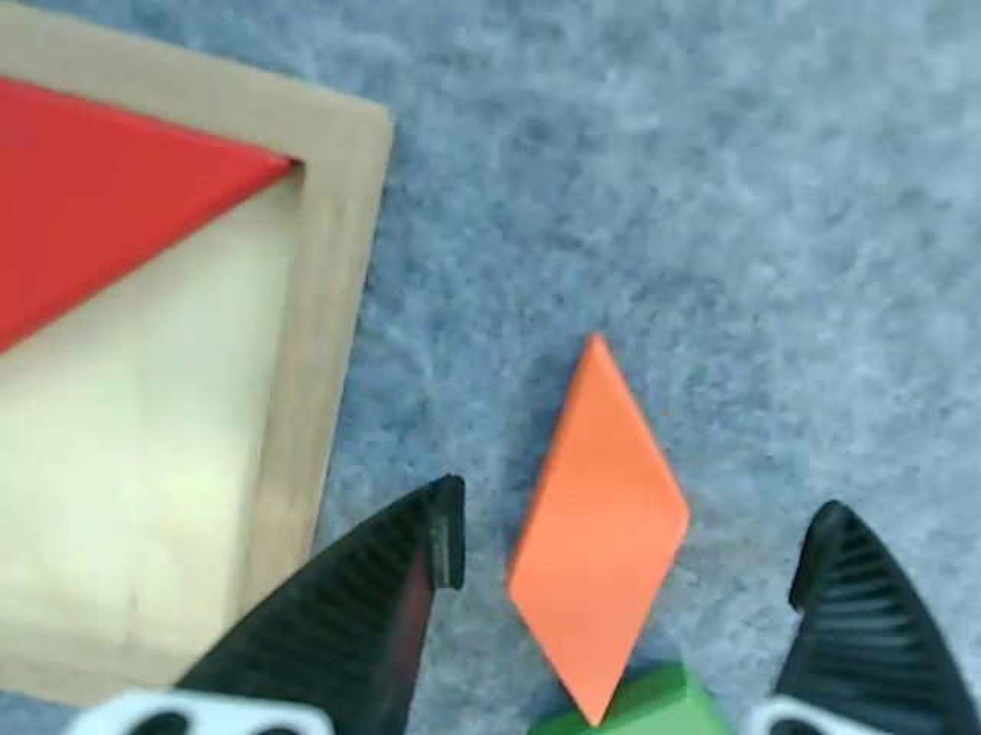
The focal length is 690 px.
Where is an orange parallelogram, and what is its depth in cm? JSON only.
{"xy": [600, 527], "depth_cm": 11.7}
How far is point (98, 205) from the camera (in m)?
0.103
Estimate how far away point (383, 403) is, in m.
0.121
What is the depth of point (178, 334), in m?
0.115
